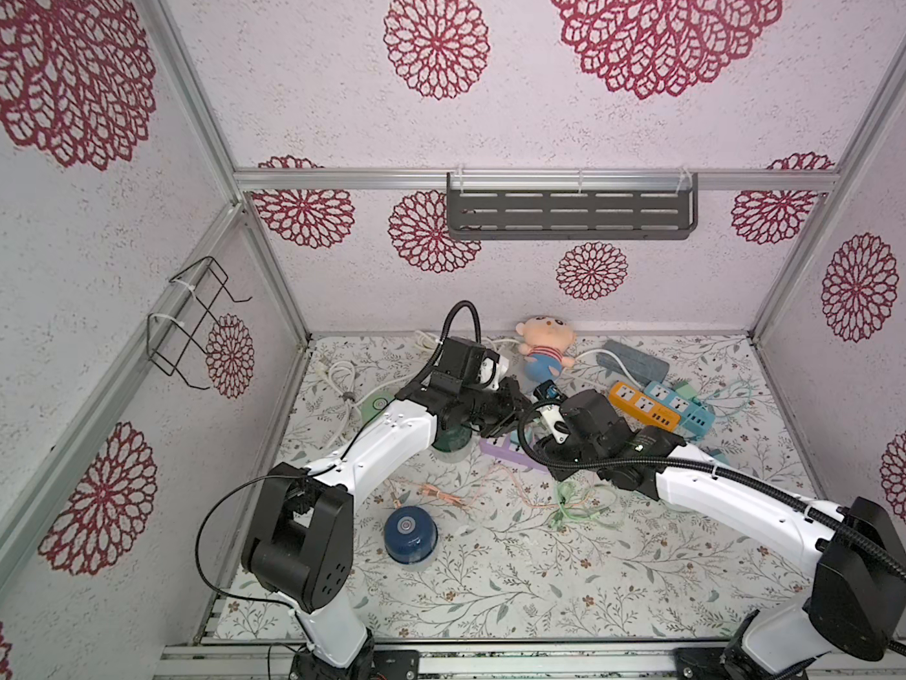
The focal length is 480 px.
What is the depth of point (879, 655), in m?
0.441
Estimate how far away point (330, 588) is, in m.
0.490
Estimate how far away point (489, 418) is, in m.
0.762
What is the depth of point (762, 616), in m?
0.651
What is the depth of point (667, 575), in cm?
86.2
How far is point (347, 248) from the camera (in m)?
1.078
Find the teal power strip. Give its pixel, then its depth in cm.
(697, 418), 104.2 cm
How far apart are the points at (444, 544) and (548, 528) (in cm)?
19.6
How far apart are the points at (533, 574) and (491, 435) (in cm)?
27.5
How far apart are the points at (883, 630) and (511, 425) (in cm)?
50.6
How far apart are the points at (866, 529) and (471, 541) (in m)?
0.622
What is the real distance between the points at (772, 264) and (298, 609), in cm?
116.8
